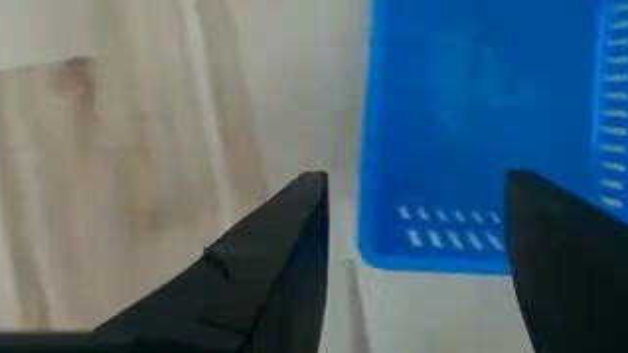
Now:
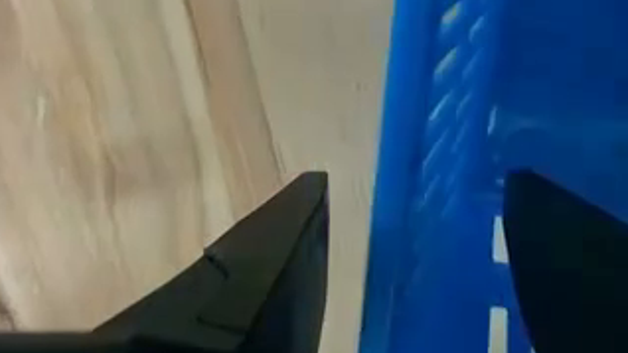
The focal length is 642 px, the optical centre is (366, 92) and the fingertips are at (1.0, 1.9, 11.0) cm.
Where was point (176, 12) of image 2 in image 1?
[209, 111]
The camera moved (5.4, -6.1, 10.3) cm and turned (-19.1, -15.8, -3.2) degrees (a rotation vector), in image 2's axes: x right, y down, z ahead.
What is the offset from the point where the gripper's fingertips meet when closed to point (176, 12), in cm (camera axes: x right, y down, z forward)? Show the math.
In image 1: (209, 111)
Lens distortion: small
With the camera's turn undone = (209, 111) rotated by (19.1, 15.8, 3.2) degrees = (393, -112)
Parallax in x = 393 - 176 = 217 px
Pixels from centre = 393 - 366 = 27 px
Depth = (focal length * move right - pixels from centre * move ahead) / parallax = (642 * 5.4 - 27 * 10.3) / 217 = (3466.8 - 278.1) / 217 = 3188.7 / 217 = 14.7 cm
Right of the camera = (x - centre x) * depth / focal length = (176 - 366) * 14.7 / 642 = -4.4 cm
Down from the camera = (y - centre y) * depth / focal length = (12 - 92) * 14.7 / 642 = -1.8 cm
From the fingertips = (right, down, depth) - fingertips = (-4.4, -1.8, 14.7) - (1.0, 1.9, 11.0) = (-5.4, -3.7, 3.7) cm
Is that point where the fingertips would close? no
